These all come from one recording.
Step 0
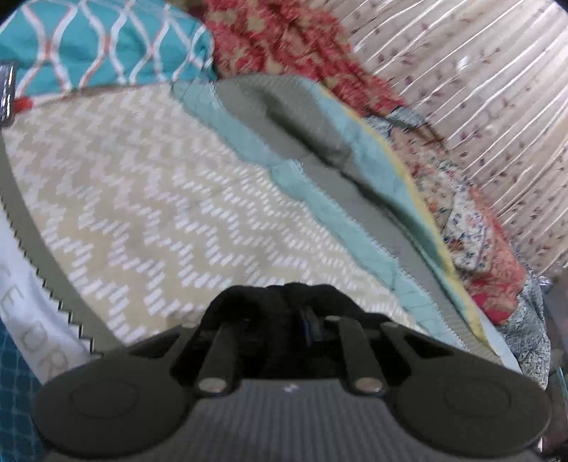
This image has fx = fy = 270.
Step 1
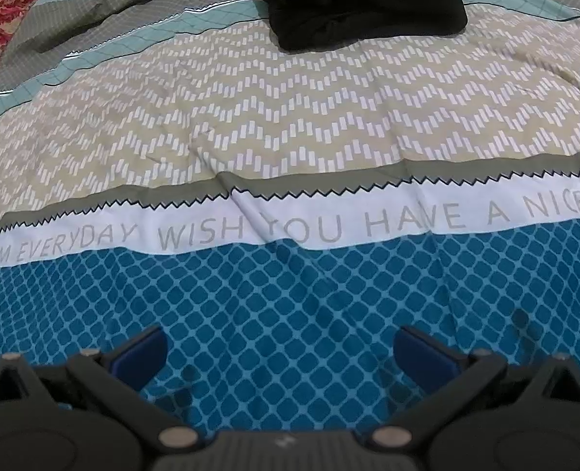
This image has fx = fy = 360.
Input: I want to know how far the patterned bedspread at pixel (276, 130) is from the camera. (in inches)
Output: 10.5 inches from the camera.
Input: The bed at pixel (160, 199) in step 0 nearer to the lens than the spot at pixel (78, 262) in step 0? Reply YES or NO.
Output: NO.
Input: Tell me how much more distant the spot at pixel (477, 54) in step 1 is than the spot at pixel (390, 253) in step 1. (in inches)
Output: The spot at pixel (477, 54) in step 1 is farther by 3.4 inches.
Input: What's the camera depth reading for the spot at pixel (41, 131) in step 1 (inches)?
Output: The camera is 13.4 inches from the spot at pixel (41, 131) in step 1.
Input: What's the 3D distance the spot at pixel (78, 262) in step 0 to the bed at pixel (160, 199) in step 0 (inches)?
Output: Just about 3.6 inches.
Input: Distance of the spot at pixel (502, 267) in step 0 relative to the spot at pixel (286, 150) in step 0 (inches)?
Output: It's about 22.5 inches.
